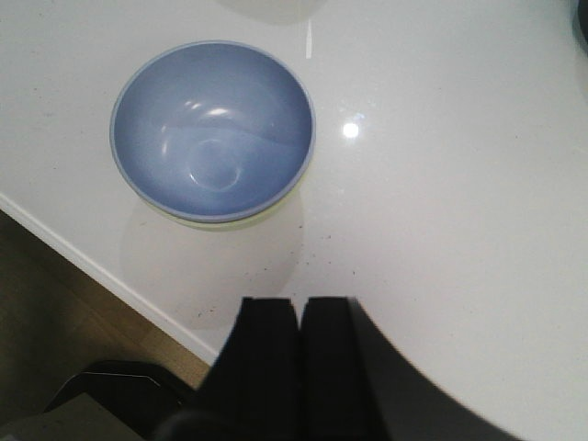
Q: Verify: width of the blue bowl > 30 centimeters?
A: no
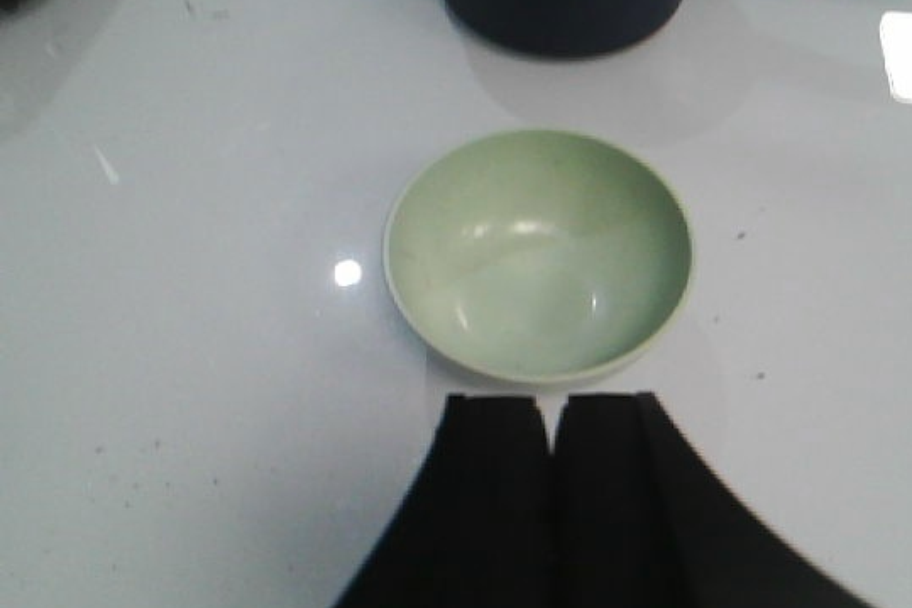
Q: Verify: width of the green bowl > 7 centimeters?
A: yes
